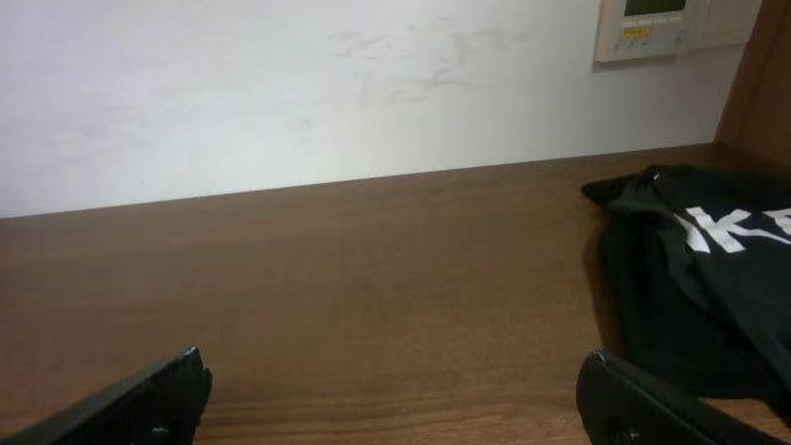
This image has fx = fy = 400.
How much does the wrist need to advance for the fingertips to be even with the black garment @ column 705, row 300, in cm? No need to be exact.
roughly 19 centimetres
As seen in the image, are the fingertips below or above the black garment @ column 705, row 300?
below
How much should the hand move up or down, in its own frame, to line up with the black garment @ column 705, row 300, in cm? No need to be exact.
12 centimetres down
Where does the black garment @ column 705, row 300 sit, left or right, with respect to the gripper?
right
